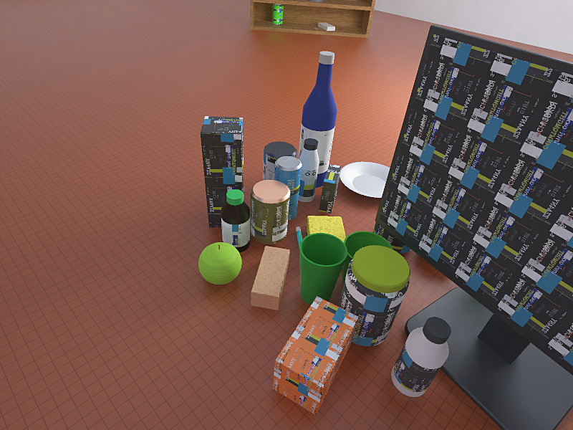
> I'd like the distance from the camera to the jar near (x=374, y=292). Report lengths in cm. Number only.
48.1
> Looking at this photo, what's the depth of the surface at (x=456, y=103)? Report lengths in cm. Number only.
46.9
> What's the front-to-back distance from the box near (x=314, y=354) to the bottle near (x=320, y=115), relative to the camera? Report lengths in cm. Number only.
30.6
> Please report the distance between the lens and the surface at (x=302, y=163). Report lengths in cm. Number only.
77.8
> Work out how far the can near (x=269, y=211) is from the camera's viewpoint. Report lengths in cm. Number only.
66.3
